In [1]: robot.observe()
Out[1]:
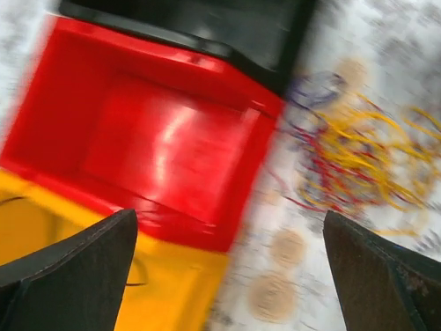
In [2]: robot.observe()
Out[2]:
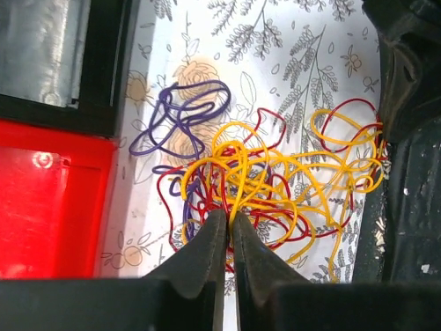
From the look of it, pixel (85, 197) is 17.9 cm from the camera.
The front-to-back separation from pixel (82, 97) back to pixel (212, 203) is 3.9 cm.
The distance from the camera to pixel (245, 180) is 20.7 cm.
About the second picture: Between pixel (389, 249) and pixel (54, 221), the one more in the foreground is pixel (54, 221).
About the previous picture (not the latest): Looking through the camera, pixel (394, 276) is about 8.3 cm away.
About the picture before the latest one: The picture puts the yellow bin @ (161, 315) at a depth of 28.7 cm.
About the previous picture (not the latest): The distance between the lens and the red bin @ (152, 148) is 30.8 cm.
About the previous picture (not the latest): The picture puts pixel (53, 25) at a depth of 25.8 cm.
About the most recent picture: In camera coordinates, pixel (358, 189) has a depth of 21.4 cm.
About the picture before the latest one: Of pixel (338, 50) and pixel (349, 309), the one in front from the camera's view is pixel (349, 309).
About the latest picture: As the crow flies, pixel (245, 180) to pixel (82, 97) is 9.9 cm.
